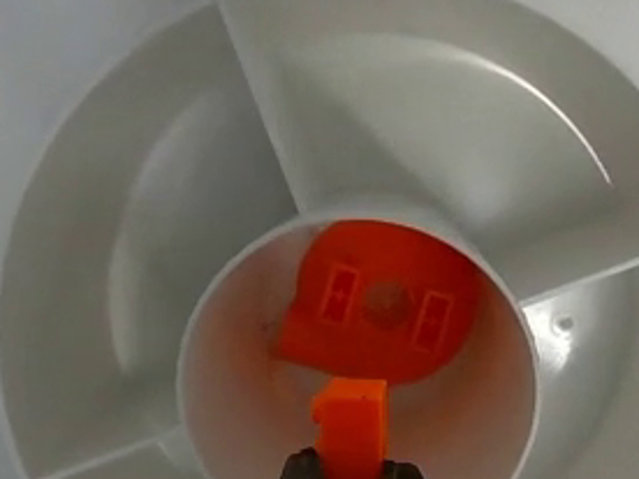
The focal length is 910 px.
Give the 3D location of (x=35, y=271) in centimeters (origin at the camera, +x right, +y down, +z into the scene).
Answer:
(-6.0, 0.7, 19.7)

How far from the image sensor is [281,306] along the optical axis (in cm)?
24.1

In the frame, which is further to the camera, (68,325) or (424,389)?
(424,389)

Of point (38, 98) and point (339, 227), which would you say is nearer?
point (339, 227)

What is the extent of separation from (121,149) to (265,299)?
51 millimetres

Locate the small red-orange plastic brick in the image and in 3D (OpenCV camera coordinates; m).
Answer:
(350,429), at (0.005, 0.029, 0.136)

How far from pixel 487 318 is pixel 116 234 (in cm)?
10.9

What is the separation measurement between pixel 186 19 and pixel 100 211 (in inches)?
2.88

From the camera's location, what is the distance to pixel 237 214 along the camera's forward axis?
27.1cm

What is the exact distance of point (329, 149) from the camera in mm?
267

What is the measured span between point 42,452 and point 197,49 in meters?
0.09

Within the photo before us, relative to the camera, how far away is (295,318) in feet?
0.78

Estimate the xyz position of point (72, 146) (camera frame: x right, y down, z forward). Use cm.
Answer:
(-4.9, -1.8, 18.9)

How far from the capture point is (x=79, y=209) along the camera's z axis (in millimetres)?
212

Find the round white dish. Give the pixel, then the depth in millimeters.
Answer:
[635, 376], 248 millimeters

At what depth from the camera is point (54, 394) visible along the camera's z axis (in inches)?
7.91

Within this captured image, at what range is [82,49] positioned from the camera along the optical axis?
0.27m

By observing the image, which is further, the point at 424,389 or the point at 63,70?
the point at 63,70

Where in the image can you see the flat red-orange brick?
(376, 311)

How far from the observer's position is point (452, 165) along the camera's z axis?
0.27m
